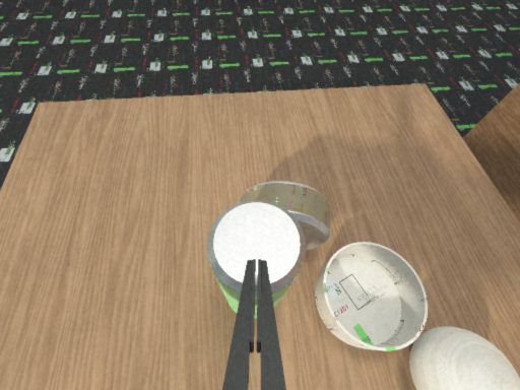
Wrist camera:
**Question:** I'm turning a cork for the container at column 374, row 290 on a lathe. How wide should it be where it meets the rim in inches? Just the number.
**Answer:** 3.2

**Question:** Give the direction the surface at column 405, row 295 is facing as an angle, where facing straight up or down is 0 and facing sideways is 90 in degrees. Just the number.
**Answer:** 87

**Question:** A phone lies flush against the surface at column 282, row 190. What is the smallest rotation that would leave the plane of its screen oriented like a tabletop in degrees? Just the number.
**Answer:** 8

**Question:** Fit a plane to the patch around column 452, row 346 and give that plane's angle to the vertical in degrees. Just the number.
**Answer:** 41

